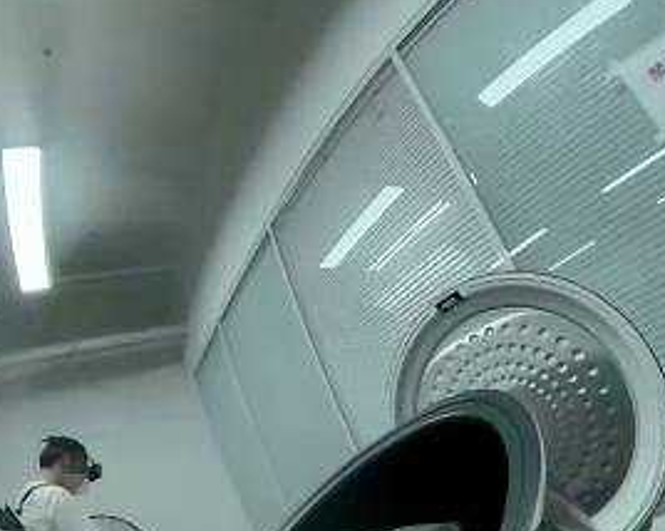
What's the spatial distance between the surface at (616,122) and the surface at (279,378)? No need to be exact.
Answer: approx. 2.0 m
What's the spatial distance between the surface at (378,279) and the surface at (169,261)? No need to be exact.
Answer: approx. 2.6 m
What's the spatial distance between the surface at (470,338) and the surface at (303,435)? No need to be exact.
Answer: approx. 1.9 m
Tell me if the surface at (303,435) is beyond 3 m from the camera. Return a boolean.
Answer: false
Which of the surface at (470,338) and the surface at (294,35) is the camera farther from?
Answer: the surface at (294,35)
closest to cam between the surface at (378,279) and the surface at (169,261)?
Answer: the surface at (378,279)
